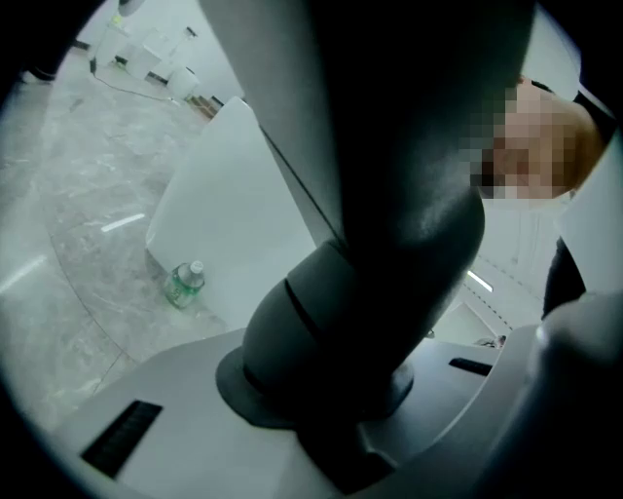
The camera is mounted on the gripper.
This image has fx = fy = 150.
**What depth does the camera see the point at (267, 222) at?**
approx. 34.7 centimetres

**Tell me how far into the scene the point at (249, 121) sits, measured from the camera.**
approx. 25.6 centimetres

**Find the depth of the point at (191, 322).**
approx. 38.8 centimetres

